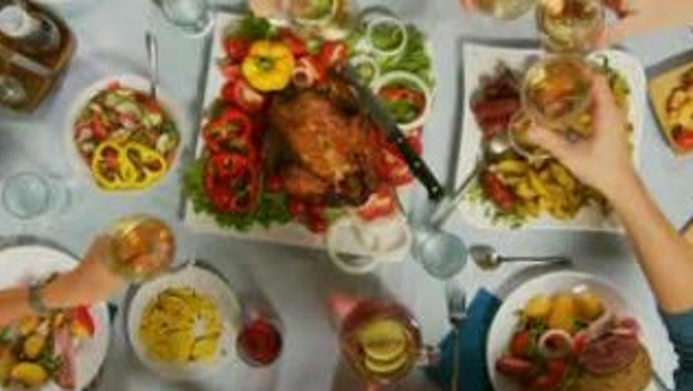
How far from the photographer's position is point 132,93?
66.2 inches

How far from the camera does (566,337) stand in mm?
1656

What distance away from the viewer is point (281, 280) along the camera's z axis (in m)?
1.68

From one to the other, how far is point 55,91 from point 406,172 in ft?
1.91

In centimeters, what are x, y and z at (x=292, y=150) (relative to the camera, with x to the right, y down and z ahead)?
(-8, -7, 161)

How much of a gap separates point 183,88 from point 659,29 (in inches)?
30.5

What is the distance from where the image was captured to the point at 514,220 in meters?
1.67

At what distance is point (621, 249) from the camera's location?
1.69 m

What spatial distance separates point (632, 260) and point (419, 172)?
0.37 metres

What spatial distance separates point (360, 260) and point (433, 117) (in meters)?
0.26

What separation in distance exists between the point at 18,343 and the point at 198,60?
53cm

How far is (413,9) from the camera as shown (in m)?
1.72

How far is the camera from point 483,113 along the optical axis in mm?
1674

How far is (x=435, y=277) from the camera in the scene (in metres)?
1.68

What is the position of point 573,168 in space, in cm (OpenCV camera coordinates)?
(34, -4, 158)

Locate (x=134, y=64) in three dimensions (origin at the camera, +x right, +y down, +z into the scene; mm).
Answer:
(-344, -213, 1718)

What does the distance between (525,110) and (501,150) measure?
0.08m

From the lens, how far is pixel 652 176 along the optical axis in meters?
1.70
